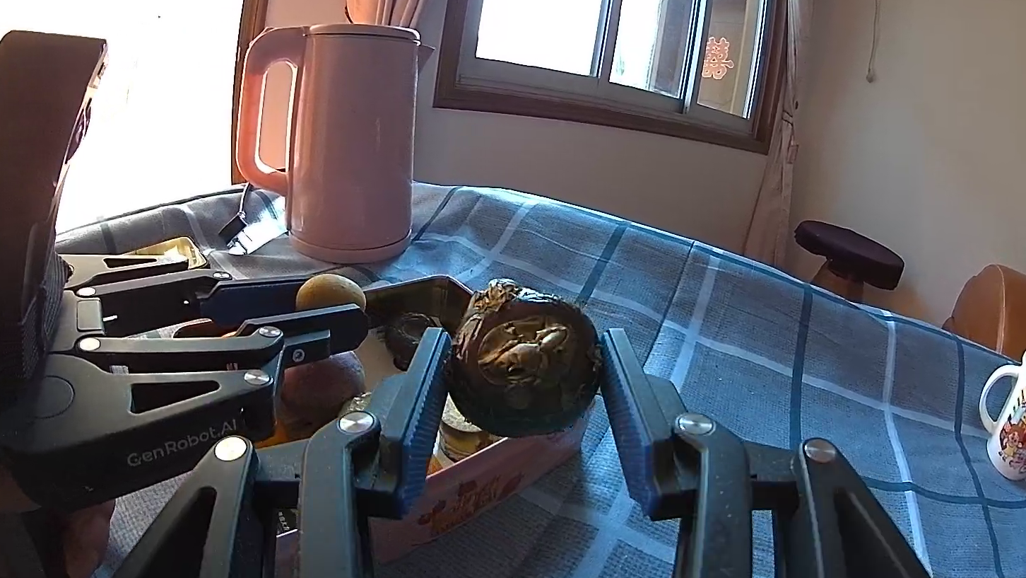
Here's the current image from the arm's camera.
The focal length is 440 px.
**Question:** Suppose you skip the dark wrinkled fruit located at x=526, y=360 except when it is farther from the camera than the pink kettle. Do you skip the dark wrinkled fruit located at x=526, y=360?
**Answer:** Yes

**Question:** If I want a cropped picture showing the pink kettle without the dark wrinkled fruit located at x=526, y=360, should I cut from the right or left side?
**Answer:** Right

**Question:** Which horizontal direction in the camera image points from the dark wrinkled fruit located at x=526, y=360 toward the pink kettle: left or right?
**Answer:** Left

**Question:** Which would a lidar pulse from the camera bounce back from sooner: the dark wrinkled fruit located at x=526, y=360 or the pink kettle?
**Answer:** The dark wrinkled fruit

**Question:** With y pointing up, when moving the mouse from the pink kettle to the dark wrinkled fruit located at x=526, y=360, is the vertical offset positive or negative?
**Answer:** Negative

